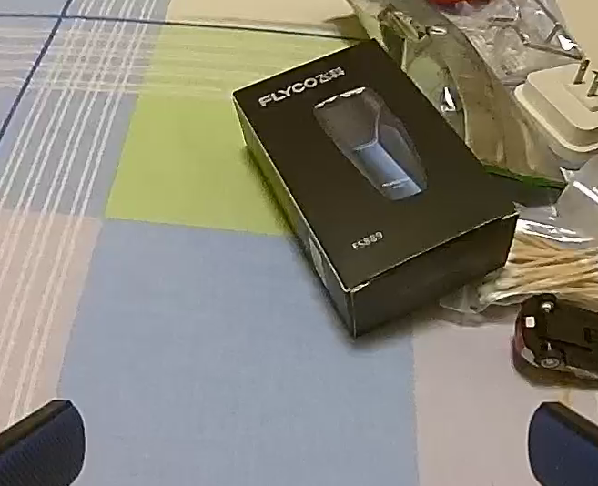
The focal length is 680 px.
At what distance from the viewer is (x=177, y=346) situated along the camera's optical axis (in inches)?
11.05

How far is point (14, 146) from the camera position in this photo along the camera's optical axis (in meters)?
0.344

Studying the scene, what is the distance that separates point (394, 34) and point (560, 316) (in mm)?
186

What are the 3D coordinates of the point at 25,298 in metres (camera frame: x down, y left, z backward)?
(0.024, 0.123, -0.287)

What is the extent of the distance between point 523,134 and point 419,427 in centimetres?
16.6

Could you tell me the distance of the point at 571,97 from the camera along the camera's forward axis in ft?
1.220

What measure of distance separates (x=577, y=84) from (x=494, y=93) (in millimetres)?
76

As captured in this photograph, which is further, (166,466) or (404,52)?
(404,52)

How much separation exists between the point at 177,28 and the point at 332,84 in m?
0.156

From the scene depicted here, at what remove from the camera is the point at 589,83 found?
0.380 metres

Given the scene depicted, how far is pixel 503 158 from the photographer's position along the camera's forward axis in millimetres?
325

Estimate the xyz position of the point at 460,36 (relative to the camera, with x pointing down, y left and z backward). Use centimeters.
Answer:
(-11.2, -8.7, -35.0)

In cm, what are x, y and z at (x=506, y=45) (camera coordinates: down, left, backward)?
(-12.6, -13.1, -40.6)

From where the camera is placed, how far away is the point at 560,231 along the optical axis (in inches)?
13.30

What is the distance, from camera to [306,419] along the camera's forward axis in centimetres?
26.6

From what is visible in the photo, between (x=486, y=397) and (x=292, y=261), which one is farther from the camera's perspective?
(x=292, y=261)

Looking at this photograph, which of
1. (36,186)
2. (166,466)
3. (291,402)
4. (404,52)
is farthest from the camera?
(404,52)

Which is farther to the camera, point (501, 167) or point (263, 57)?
point (263, 57)

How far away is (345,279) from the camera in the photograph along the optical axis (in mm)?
256

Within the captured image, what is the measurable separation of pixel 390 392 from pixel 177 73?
9.02 inches

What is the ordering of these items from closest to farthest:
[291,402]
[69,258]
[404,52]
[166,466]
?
[166,466]
[291,402]
[69,258]
[404,52]

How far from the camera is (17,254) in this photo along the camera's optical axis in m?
0.301

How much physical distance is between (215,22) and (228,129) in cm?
10.5
